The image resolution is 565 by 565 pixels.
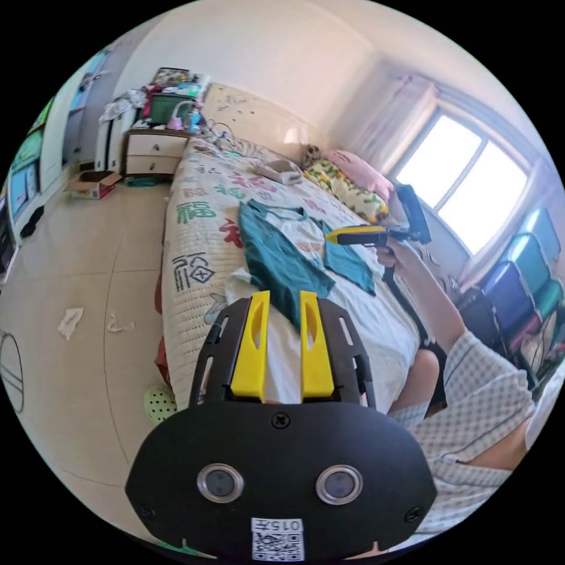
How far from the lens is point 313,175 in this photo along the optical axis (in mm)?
1413

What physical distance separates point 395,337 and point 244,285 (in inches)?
15.61

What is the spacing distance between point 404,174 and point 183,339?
2.62 metres

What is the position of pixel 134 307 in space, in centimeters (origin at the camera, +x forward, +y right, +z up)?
(52.4, -60.6, -9.4)

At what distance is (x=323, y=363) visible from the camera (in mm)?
69

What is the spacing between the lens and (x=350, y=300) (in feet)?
1.22

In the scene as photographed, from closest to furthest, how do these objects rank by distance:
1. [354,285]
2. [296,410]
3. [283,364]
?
1. [296,410]
2. [283,364]
3. [354,285]

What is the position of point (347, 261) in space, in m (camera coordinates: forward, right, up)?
(0.496, 0.200, 0.066)

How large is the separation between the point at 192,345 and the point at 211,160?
88.0 centimetres

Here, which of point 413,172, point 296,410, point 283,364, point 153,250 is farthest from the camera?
point 413,172

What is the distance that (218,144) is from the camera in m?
0.97

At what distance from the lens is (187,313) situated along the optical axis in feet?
0.65

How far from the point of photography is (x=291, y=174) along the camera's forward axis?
815 mm

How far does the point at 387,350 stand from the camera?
0.31 m

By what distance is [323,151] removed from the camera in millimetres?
1690

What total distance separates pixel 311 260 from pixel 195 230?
268 millimetres

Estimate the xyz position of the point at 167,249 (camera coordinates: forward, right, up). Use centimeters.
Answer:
(27.5, -22.0, 6.4)

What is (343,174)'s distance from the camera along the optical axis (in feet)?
4.83

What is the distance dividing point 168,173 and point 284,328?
5.398 feet

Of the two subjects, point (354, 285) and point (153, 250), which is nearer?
point (354, 285)

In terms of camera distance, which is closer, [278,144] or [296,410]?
[296,410]

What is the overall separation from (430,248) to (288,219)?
1688 millimetres

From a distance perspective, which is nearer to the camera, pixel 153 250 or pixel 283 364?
pixel 283 364
